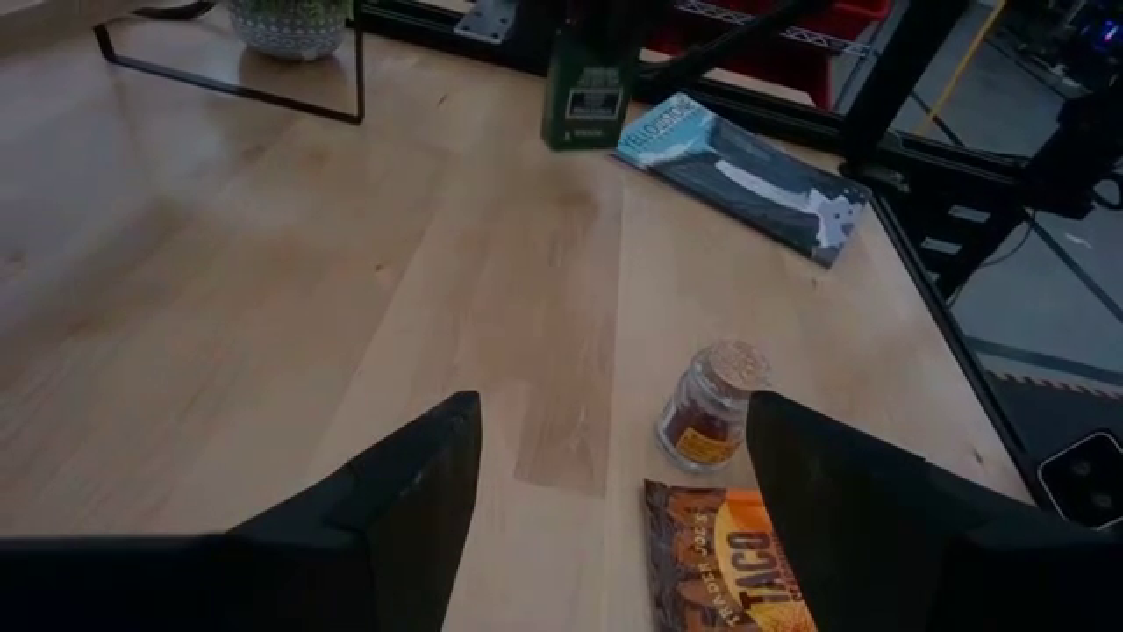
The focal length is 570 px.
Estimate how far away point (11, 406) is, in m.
0.224
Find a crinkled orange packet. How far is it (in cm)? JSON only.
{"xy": [723, 580], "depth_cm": 23.6}
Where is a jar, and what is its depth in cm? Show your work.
Position in the image: (699, 427)
Edges: (682, 467), (744, 343)
Apparent size = sqrt((744 - 682)**2 + (467 - 343)**2) = 139 px
Actual size ~ 6.7 cm
Depth = focal length * actual size / apparent size = 570 * 6.7 / 139 = 27.5 cm
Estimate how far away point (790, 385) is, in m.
0.336
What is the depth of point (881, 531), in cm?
6.8
